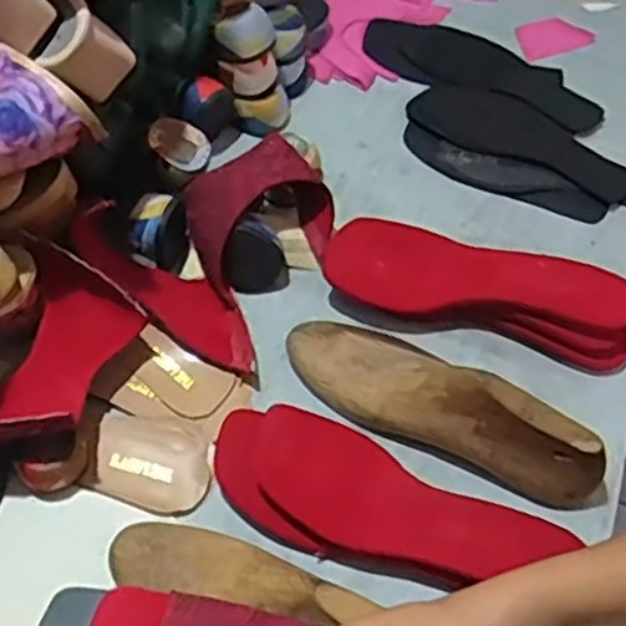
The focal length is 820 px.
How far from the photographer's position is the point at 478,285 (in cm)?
63.8

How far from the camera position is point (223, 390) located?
62.3 cm

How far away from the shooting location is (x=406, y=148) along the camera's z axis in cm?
77.3

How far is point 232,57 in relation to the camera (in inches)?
28.94

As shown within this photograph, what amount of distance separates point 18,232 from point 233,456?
8.70 inches

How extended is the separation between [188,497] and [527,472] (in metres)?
0.234

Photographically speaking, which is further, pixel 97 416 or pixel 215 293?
pixel 215 293

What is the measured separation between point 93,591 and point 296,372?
210 mm

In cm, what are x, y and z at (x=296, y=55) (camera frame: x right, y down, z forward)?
(-1.6, -25.1, 79.1)

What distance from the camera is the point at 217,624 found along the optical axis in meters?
0.377

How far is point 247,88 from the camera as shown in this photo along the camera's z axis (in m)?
0.756

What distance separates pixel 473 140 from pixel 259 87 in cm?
20.8

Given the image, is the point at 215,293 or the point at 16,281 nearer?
the point at 16,281

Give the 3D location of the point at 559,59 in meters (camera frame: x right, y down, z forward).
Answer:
(0.257, -0.265, 0.847)

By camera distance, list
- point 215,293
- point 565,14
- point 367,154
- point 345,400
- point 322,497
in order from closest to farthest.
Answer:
1. point 322,497
2. point 345,400
3. point 215,293
4. point 367,154
5. point 565,14

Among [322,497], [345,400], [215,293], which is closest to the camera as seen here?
[322,497]

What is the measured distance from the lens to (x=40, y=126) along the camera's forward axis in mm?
507

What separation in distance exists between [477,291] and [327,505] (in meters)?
0.207

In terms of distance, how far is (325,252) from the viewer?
66.4 centimetres

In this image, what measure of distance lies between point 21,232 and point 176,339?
0.140 metres

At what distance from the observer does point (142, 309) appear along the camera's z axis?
2.014 ft

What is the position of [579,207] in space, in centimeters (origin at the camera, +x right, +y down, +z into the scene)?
(24.1, -9.6, 73.8)

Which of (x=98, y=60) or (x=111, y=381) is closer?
(x=98, y=60)
